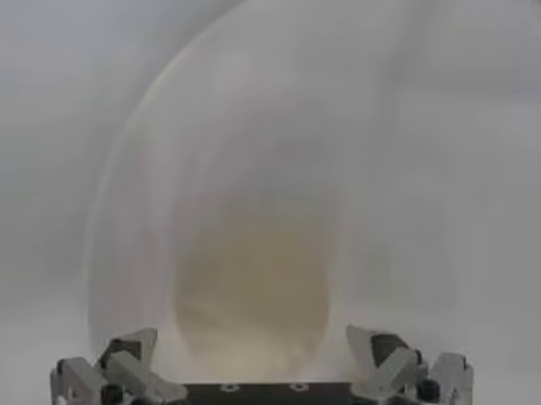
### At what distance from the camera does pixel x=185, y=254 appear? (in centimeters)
approximately 24.5 centimeters

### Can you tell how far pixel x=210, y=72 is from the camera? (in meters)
approximately 0.233 meters

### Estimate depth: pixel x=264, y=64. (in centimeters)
approximately 24.0 centimeters

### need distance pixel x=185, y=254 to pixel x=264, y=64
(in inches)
approximately 4.0 inches

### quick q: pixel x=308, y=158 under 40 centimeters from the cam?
yes

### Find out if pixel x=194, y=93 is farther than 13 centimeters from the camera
yes

